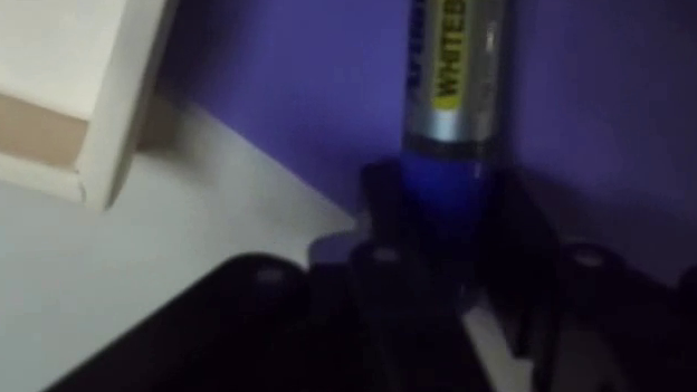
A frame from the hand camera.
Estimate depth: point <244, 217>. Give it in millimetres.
Point <244, 217> sits about 183 mm away.
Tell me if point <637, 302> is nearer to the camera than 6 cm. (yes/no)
no
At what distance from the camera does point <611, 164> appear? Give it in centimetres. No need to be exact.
About 18 cm from the camera.
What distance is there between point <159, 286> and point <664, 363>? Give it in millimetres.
It comes to 121 mm.
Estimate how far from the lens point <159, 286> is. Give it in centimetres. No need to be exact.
About 19 cm from the camera.
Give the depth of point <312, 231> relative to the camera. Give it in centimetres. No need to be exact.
Somewhere near 18 cm.
